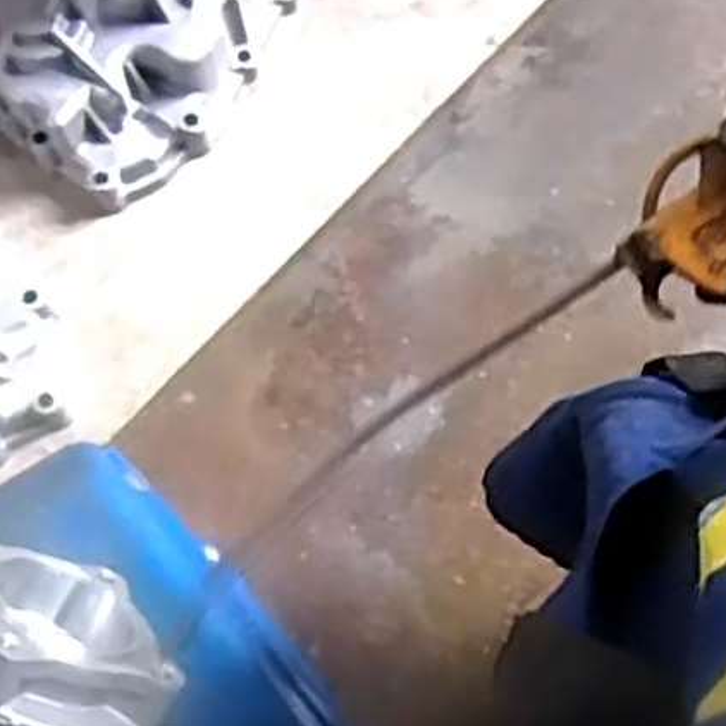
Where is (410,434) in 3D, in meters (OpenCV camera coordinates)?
(0.035, 0.053, 0.904)

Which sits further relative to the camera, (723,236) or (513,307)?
(513,307)

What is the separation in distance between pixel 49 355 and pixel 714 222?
595 millimetres

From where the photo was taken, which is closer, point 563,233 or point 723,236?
point 723,236

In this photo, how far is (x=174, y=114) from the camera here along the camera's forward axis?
93.9 cm

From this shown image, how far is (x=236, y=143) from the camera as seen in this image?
966 millimetres

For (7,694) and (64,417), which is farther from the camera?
(64,417)

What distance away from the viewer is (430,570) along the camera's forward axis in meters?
0.88

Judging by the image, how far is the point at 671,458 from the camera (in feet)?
1.22

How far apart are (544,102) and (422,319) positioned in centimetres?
20.3

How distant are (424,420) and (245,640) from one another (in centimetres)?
29.5

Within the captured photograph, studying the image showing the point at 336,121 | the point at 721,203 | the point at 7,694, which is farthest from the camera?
the point at 336,121

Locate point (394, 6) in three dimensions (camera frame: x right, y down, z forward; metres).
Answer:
(0.026, -0.279, 0.990)

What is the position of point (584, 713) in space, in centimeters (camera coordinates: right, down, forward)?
(6.6, 10.4, 35.7)

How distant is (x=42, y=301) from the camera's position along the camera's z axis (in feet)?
2.97

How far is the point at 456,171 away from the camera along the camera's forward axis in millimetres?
967

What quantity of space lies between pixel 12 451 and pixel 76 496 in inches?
9.36

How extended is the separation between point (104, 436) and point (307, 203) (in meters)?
0.23

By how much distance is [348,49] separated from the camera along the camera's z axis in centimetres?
98.8

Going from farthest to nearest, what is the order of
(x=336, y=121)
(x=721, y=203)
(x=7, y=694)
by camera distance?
(x=336, y=121) → (x=7, y=694) → (x=721, y=203)

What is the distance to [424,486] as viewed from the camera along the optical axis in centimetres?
89.9

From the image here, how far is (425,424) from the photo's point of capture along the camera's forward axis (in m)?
0.91

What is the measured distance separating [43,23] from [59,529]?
405mm
